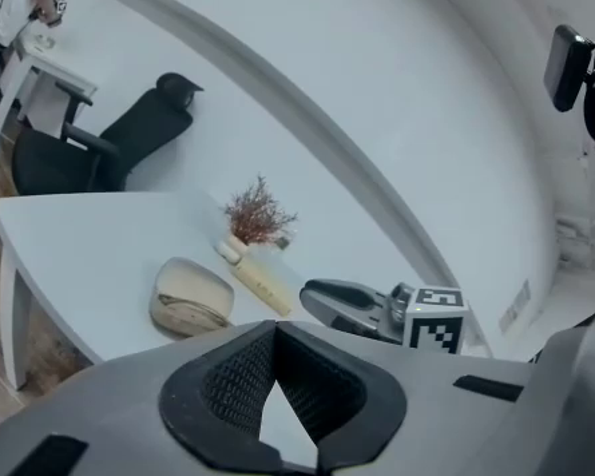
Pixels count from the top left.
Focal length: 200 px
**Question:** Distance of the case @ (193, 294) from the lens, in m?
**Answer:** 0.319

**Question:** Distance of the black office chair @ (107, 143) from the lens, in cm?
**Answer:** 49.9

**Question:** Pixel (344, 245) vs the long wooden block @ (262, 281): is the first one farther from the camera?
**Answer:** yes

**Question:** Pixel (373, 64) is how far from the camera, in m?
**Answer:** 0.868

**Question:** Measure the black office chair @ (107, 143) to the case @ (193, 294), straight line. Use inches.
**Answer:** 27.4

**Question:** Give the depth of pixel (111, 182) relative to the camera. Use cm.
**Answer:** 72.9

